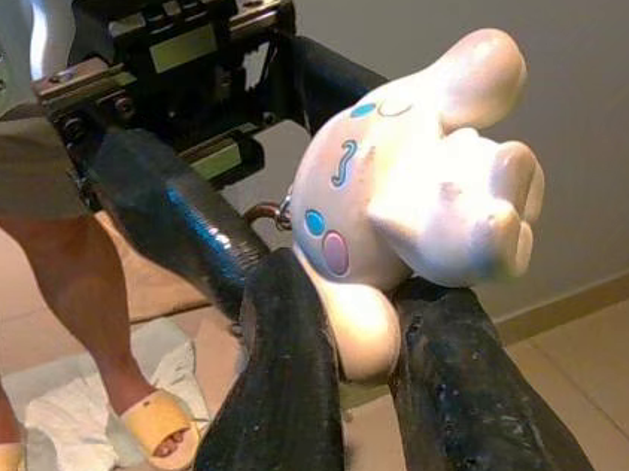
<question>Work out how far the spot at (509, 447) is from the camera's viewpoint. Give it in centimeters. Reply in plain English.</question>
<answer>The spot at (509, 447) sits 6.0cm from the camera.</answer>
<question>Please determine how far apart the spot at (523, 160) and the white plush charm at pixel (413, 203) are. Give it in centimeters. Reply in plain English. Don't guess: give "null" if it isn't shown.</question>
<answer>From the spot at (523, 160) to the white plush charm at pixel (413, 203) it is 1.6cm.</answer>
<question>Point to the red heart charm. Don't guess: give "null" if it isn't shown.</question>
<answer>null</answer>
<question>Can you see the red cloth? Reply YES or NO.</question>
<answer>NO</answer>
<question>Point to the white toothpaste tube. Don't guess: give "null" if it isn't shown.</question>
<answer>null</answer>
